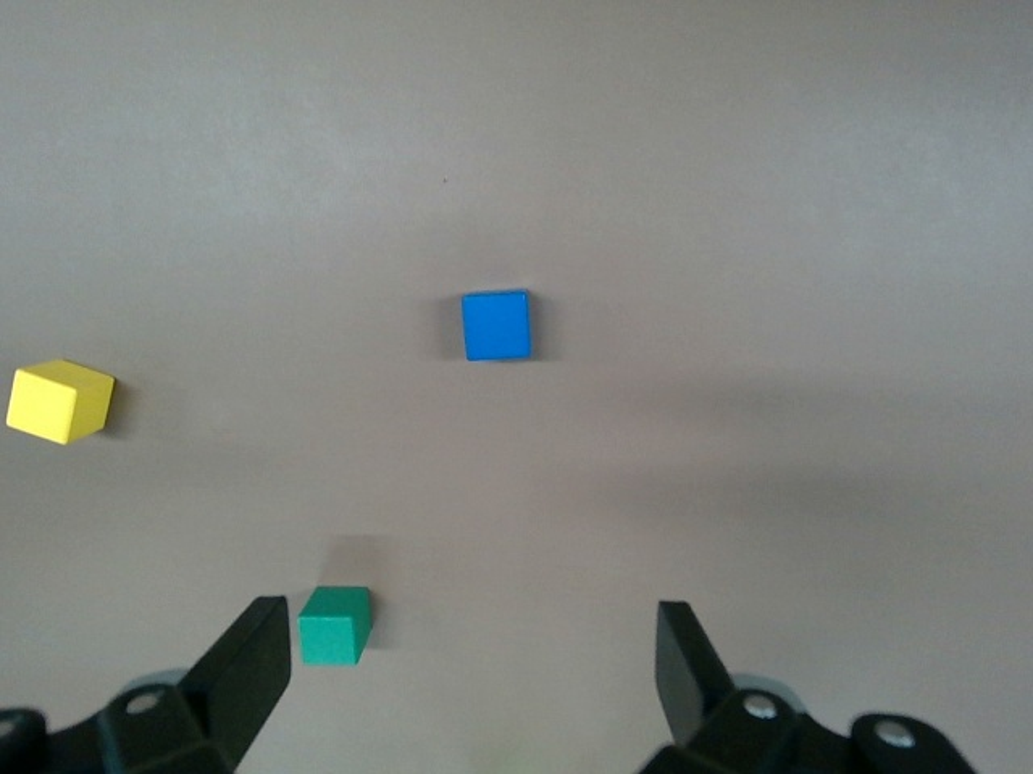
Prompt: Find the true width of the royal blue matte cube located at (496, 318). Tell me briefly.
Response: I'd put it at 2.0in.

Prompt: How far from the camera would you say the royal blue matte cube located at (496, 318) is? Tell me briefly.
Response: Around 18.5in.

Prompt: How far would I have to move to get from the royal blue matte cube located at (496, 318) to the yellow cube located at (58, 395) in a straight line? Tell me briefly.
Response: 13.9in or so.

